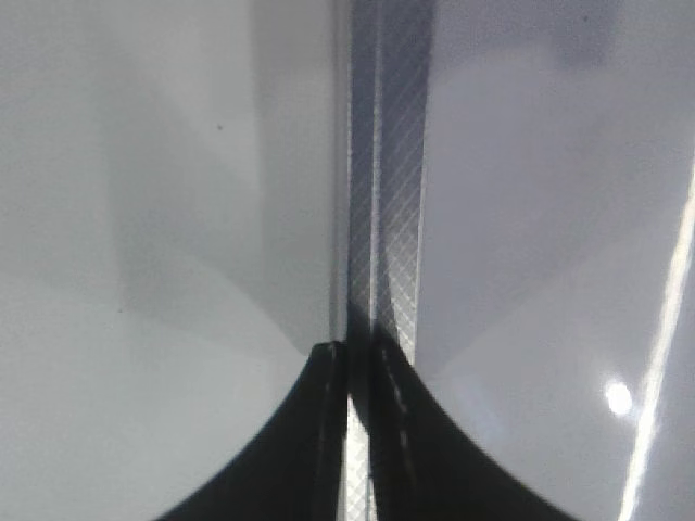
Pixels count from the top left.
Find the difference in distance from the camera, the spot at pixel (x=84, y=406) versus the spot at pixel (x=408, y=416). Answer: The spot at pixel (x=84, y=406) is farther by 7.3cm.
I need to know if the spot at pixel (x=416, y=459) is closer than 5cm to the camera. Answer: No
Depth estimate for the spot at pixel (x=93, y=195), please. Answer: Its depth is about 13.8cm.
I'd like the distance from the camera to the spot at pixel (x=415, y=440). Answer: It's about 8.0cm away.
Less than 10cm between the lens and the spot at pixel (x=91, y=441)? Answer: No
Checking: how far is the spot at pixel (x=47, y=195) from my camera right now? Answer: Close to 13.7cm.
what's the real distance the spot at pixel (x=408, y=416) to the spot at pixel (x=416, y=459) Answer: Straight line: 1.1cm.
